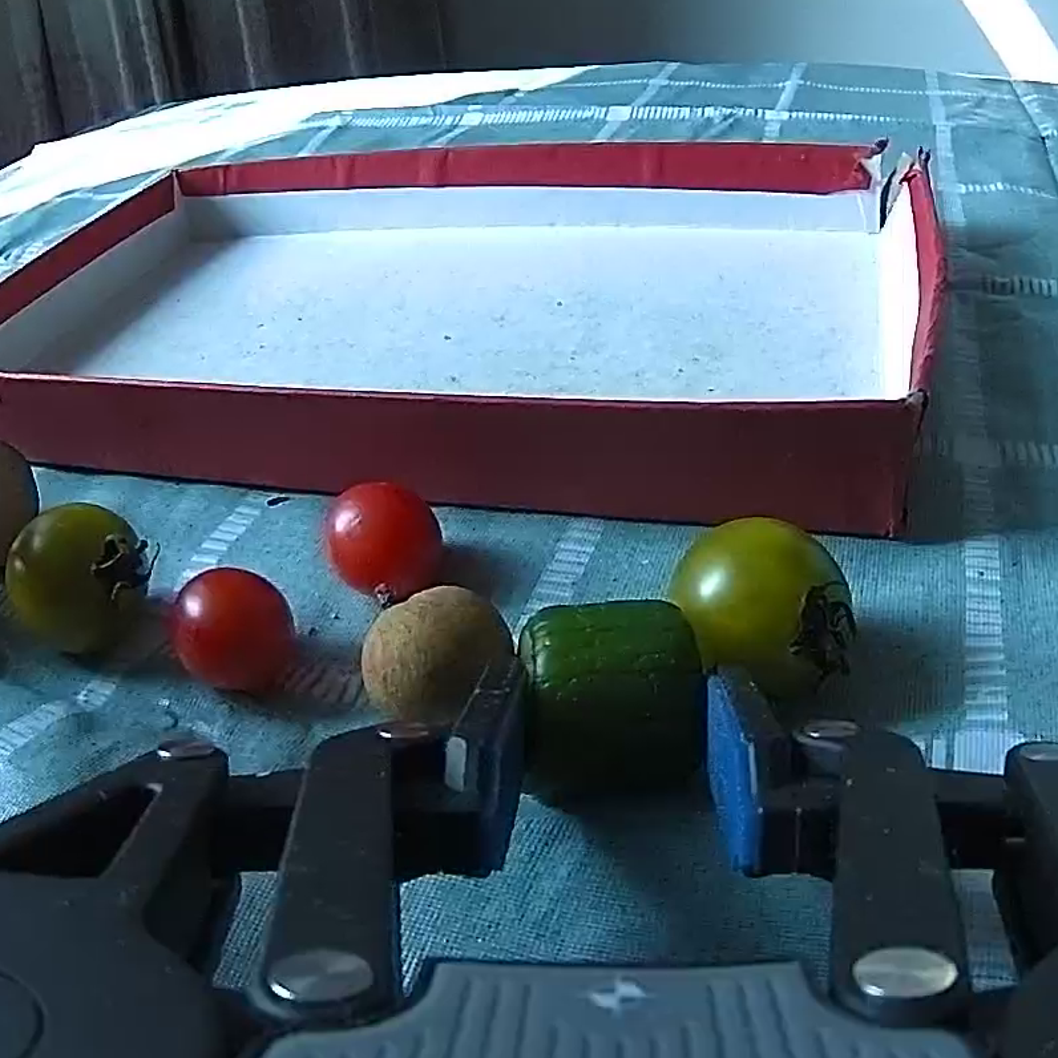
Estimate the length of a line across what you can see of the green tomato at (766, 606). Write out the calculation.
Actual size ~ 3.3 cm
Edge pixels: (723, 524), (811, 692)
Apparent size = sqrt((811 - 723)**2 + (692 - 524)**2) = 190 px
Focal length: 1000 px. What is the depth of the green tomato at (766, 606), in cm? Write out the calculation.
Distance from the camera = focal length * actual size / apparent size = 1000 * 3.3 / 190 = 17.4 cm
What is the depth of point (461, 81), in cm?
67.8
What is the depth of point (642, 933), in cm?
13.6
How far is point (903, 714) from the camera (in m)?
0.171
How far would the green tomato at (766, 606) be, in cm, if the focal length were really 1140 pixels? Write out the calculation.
Distance from the camera = focal length * actual size / apparent size = 1140 * 3.3 / 190 = 19.8 cm
